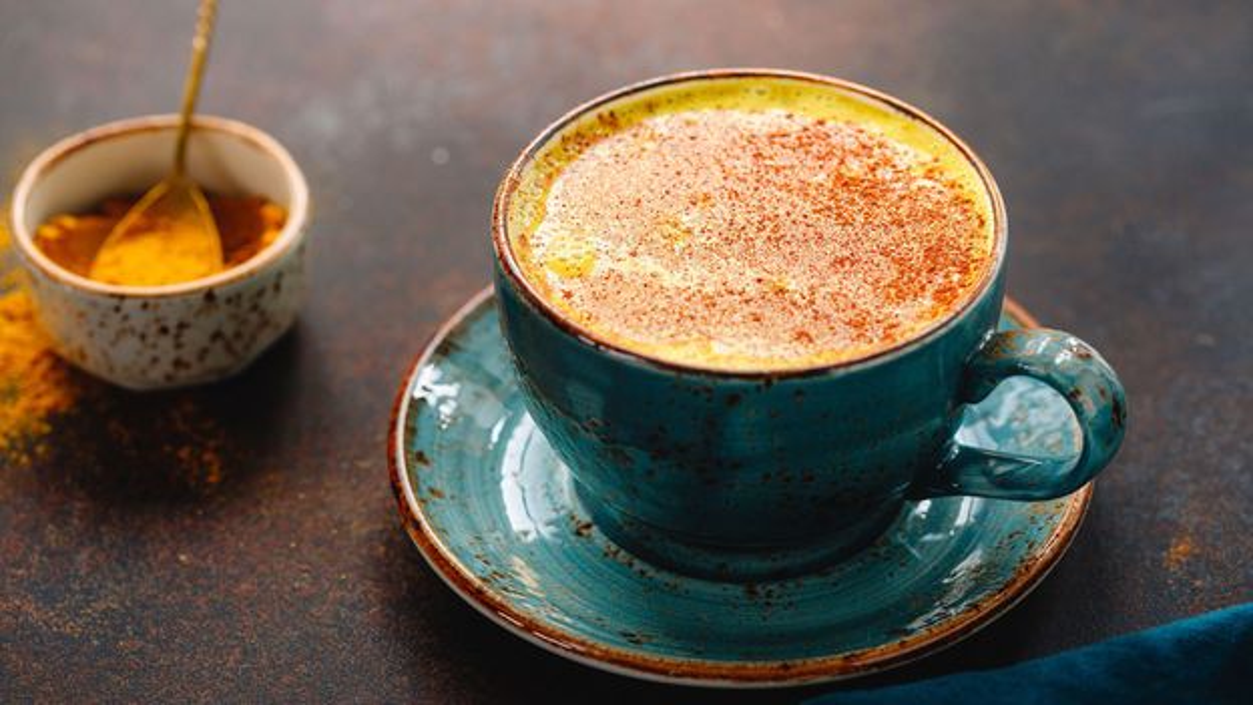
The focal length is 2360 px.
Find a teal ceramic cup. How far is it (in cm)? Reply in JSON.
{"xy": [788, 426], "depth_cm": 45.1}
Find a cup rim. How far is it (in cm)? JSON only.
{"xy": [709, 370], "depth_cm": 44.2}
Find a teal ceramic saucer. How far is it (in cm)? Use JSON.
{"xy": [673, 615], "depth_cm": 48.0}
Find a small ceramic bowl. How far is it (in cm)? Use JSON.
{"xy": [165, 310], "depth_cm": 54.6}
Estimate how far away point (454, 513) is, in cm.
50.1
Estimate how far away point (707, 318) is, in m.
0.46
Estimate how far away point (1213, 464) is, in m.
0.54
